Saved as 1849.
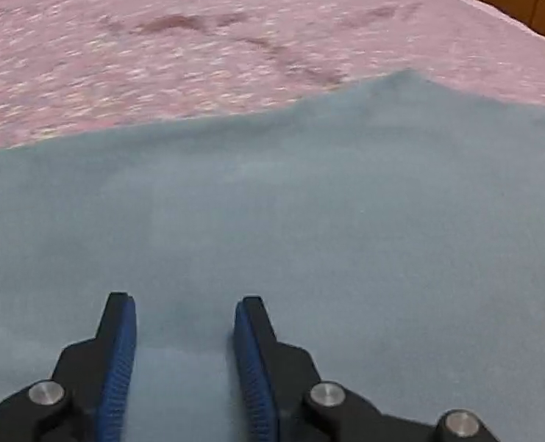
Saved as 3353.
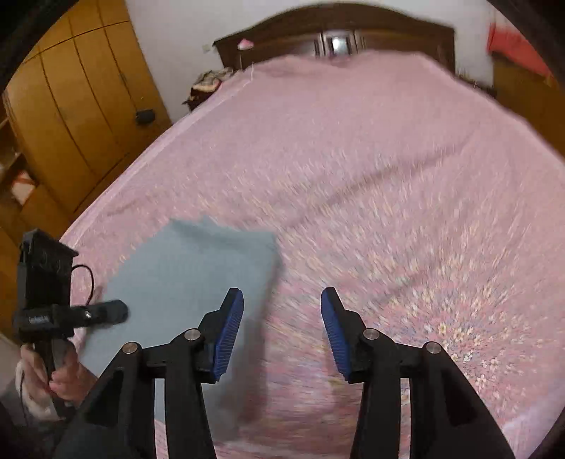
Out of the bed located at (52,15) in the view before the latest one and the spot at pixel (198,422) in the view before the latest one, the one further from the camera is the bed located at (52,15) in the view before the latest one.
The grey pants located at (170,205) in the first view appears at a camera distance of 0.150 metres.
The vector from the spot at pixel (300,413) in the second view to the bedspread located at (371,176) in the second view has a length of 0.279 metres.
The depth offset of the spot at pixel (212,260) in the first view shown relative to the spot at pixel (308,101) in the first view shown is -0.087 metres.
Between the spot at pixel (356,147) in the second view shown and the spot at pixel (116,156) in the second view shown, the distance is 2.159 metres.
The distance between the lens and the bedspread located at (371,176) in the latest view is 0.266 metres.
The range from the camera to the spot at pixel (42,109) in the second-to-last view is 0.185 metres.
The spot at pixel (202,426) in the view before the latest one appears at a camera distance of 0.096 metres.
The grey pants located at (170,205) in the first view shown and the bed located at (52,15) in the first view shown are 0.257 metres apart.
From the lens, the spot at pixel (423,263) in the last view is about 0.170 metres away.
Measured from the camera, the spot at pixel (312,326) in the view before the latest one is 0.122 metres away.
